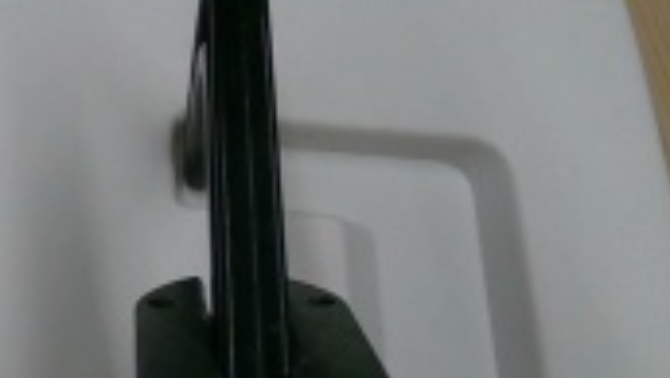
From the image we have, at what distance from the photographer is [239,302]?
0.300 feet

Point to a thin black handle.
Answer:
[231,114]

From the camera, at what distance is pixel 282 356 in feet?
0.29

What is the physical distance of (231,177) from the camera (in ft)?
0.33

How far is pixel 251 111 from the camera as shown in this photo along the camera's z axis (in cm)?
10.6

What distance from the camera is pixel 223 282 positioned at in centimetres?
9.3

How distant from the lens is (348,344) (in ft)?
0.30

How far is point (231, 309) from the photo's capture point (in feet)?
0.30

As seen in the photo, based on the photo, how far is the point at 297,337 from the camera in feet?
0.30
